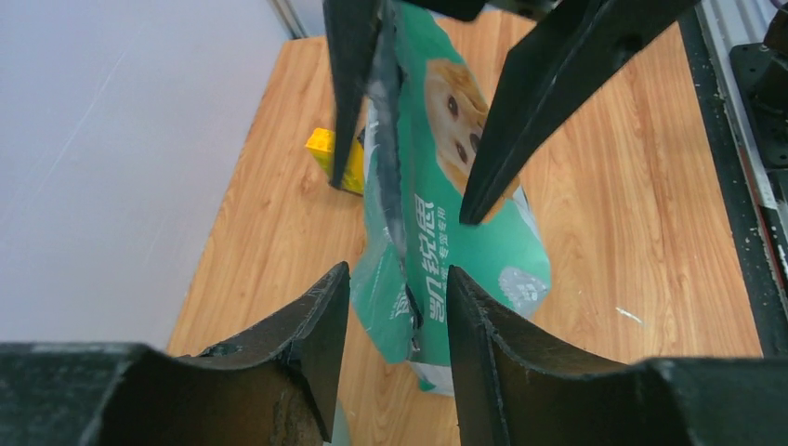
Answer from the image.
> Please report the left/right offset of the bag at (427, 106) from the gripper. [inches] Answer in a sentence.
For the fingers to line up with the bag at (427, 106), the hand should shift 0.7 inches to the right.
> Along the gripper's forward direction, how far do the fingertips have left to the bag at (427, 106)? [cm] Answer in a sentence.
Projected onto the approach axis, the distance from the fingertips to the bag at (427, 106) comes to 12.5 centimetres.
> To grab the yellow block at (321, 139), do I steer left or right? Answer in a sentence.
To grasp the yellow block at (321, 139), the jaws have to slide left.
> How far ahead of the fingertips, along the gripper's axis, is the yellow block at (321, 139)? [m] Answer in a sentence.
Moving straight along its axis, the tool tip reaches the level of the yellow block at (321, 139) after 0.336 metres.
